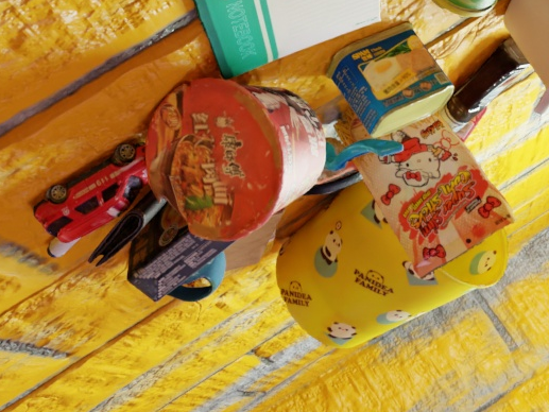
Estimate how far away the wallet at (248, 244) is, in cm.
113.9
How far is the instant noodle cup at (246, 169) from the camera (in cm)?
85.4
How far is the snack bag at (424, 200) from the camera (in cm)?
108.1
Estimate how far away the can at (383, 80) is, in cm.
96.9
